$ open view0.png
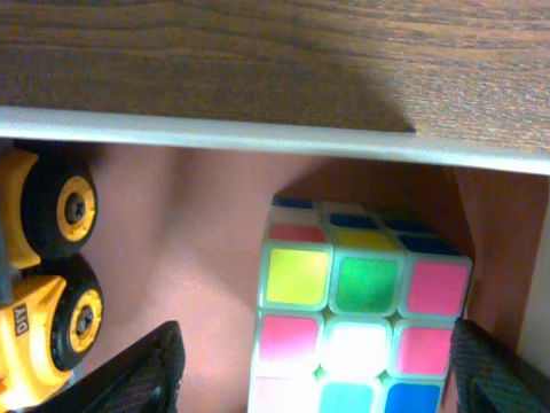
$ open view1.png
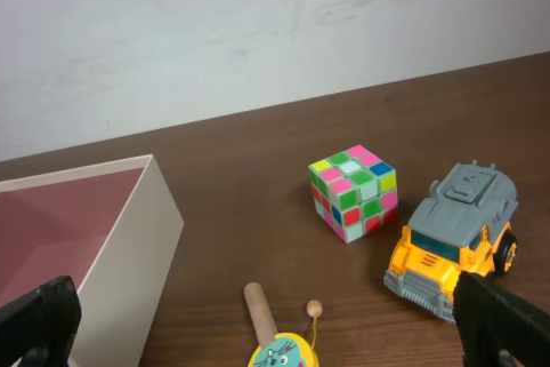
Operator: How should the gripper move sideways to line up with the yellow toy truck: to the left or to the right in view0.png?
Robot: left
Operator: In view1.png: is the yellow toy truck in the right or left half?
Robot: right
